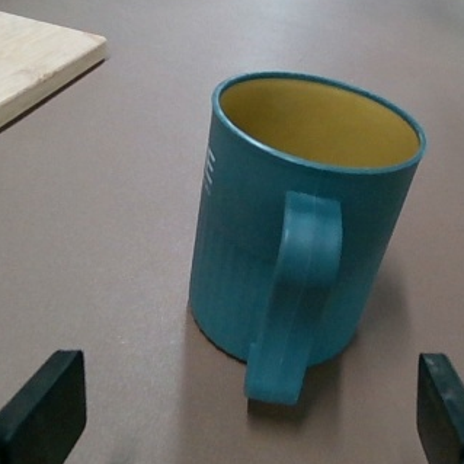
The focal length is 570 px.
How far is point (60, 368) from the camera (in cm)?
13.6
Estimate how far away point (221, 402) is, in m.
0.20
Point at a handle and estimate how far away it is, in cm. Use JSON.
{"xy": [312, 223], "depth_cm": 16.7}
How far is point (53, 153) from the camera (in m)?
0.32
